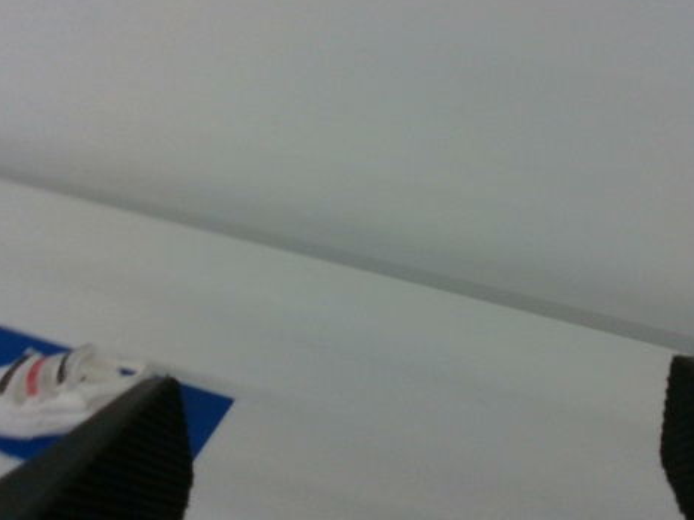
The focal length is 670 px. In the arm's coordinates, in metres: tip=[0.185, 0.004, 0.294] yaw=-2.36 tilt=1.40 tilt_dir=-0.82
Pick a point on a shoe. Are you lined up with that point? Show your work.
Shoe: at (48, 386)
Going straight down, the gripper lands: below the image
Offset right in the image ≈ -0.195 m
Offset up in the image ≈ 0.245 m
Image right, in the arm's axes = (cos(yaw), sin(yaw)) = (cos(-2.36), sin(-2.36)) = (-0.710, -0.704)
Image up, in the arm's axes = (-sin(yaw), cos(yaw)) = (0.704, -0.710)
Move = offset right × image right + offset up × image up = -0.195 × (-0.710, -0.704) + 0.245 × (0.704, -0.710) = (0.311, -0.037) m
New position = tip + move = (0.185, 0.004) + (0.311, -0.037) = (0.496, -0.033) m
Length of the move = √(0.311² + (-0.037)²) = 0.313 m
Lined up (within 0.02 m)? 0.313 ≥ 0.02, so no
